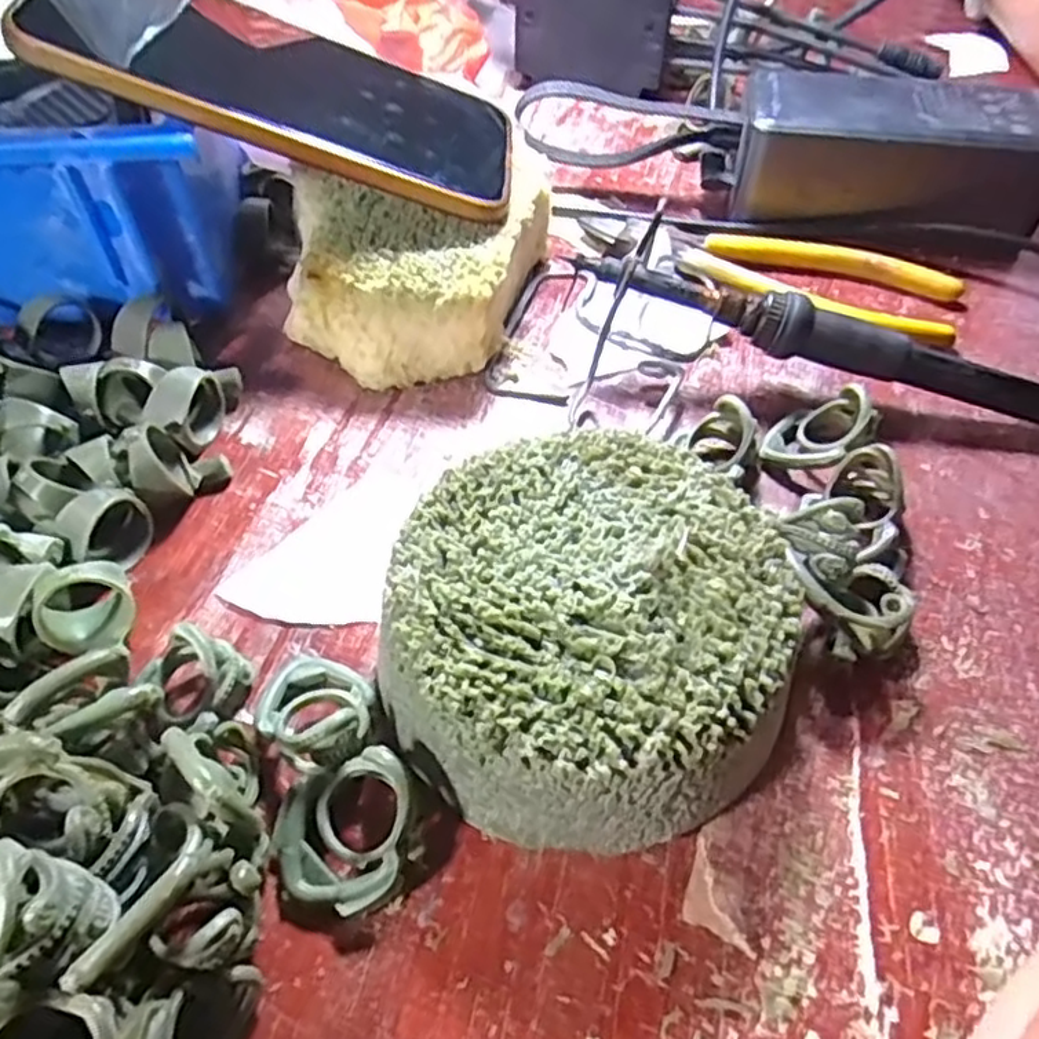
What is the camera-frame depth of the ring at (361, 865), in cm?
18.8
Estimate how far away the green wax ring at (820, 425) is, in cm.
27.0
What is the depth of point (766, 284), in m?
0.33
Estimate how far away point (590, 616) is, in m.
0.19
